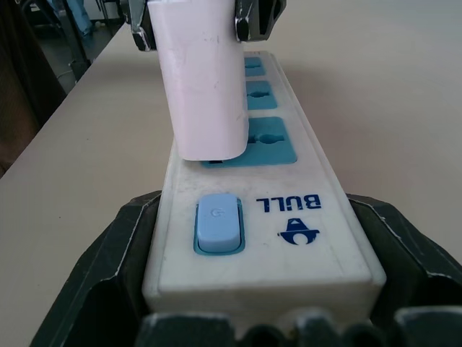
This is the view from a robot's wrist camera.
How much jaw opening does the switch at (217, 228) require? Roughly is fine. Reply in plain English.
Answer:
About 1cm across.
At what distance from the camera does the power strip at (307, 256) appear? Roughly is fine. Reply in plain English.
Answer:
It's roughly 7cm from the lens.
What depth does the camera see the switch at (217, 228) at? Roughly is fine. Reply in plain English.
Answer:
That's 7cm.
